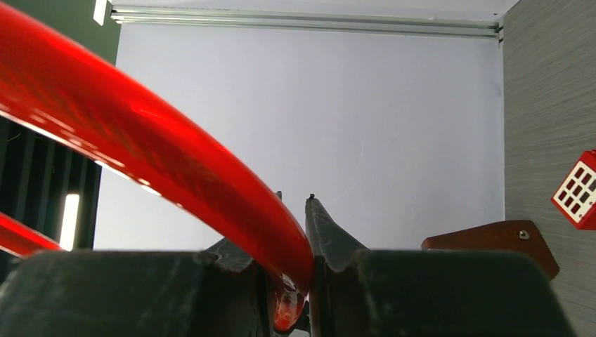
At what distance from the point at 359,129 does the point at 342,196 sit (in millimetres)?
167

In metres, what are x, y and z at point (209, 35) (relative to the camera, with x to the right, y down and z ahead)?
(-0.230, -0.340, 0.766)

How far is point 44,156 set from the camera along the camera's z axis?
1.87m

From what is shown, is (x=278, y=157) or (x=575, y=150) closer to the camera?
(x=575, y=150)

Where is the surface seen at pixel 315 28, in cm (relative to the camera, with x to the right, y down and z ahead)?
(3.8, -35.3, 75.7)

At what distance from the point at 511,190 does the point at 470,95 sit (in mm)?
254

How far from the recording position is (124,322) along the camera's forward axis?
0.098 feet

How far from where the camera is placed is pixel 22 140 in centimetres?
169.6

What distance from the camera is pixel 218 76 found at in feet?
2.48

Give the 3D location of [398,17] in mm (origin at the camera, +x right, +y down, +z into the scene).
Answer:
(241, -369, 734)

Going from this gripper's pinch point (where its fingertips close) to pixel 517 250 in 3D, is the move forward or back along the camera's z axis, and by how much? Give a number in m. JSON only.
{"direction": "forward", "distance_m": 0.373}

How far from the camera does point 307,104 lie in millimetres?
746

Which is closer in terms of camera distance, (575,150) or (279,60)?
(575,150)

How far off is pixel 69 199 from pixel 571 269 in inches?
99.60

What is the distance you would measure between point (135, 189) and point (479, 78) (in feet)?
2.91

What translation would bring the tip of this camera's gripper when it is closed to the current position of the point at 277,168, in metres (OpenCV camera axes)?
(-0.051, -0.018, 0.584)

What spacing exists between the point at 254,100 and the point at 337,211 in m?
0.34

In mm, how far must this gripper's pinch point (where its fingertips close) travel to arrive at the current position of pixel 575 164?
502

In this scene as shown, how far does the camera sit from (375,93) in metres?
0.75

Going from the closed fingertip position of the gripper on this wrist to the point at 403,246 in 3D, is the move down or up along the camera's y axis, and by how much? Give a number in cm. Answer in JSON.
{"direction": "down", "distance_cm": 16.3}

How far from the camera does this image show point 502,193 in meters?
0.69

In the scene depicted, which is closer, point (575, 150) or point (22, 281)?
point (22, 281)

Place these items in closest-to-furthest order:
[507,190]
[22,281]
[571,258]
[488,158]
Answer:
[22,281], [571,258], [507,190], [488,158]

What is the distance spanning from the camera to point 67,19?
1.77 meters

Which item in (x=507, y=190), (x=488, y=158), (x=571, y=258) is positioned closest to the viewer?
(x=571, y=258)

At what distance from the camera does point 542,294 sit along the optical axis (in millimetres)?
32

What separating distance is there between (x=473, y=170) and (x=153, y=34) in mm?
865
